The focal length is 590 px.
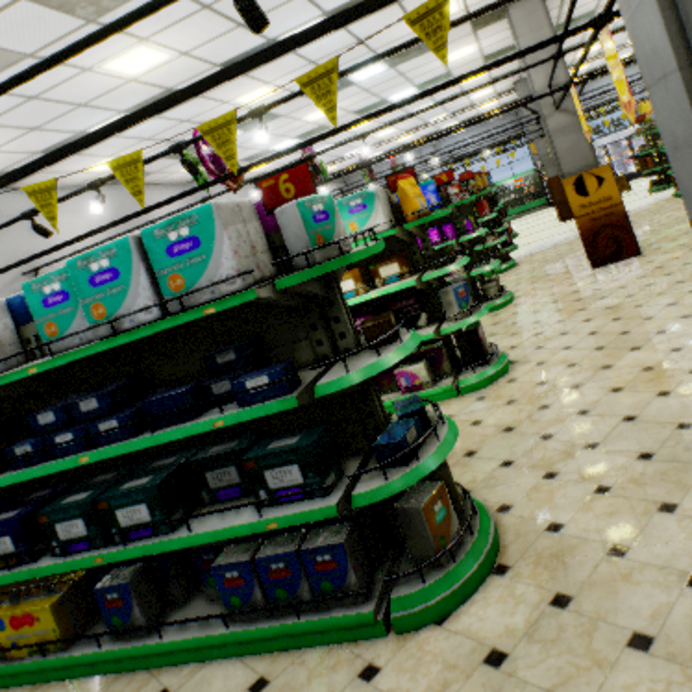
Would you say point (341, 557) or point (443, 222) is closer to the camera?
point (341, 557)

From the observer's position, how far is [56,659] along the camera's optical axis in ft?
13.4

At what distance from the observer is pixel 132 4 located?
570 centimetres

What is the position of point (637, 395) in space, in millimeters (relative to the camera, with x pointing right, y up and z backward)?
(2386, -362, -4881)

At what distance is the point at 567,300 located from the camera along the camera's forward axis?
345 inches

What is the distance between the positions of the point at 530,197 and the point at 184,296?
27.7 m

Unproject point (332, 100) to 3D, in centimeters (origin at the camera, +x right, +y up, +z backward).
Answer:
(-6, 110, -250)

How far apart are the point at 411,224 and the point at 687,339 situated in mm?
2884

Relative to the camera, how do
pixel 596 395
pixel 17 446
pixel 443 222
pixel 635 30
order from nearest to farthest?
pixel 635 30 → pixel 17 446 → pixel 596 395 → pixel 443 222

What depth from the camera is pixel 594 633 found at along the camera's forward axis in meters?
2.80

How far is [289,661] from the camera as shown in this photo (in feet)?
11.3

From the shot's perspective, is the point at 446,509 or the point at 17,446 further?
the point at 17,446

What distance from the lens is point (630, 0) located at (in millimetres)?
2241

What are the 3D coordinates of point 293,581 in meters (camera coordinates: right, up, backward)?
(-0.28, -1.25, -3.48)

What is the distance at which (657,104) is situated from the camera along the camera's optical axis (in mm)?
2414

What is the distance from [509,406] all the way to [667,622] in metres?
3.04

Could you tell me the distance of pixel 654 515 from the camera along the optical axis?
11.1 ft

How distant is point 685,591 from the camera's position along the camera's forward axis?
2.82 m

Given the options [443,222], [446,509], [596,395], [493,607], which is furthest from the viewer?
[443,222]

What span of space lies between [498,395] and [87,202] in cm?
1059

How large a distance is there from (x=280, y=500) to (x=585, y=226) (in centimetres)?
871

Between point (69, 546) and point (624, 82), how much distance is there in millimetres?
5056
